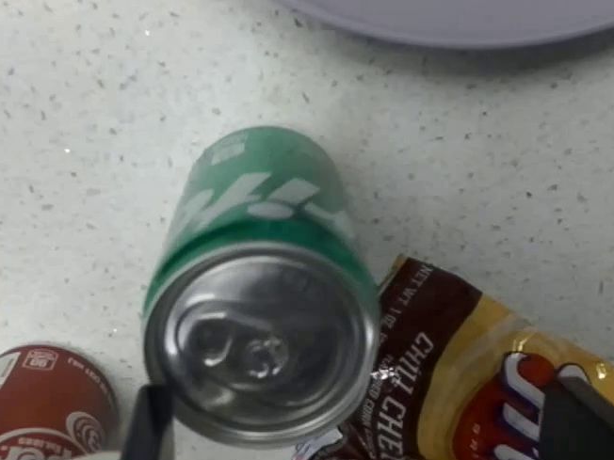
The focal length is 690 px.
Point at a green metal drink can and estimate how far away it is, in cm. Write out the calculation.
Position in the image: (262, 316)
Edges: (162, 255), (377, 326)
Apparent size = sqrt((377 - 162)^2 + (326 - 255)^2) = 226 px
Physical size ≈ 5.1 cm
Distance from the camera = focal length * physical size / apparent size = 690 * 5.1 / 226 = 15.6 cm
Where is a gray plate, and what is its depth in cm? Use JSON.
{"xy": [450, 29], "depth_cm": 20.5}
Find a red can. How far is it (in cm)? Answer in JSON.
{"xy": [36, 420], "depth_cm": 23.0}
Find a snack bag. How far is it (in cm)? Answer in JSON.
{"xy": [437, 436], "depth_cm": 26.3}
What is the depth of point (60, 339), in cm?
27.5
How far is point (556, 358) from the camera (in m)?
0.264
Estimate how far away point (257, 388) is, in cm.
15.9
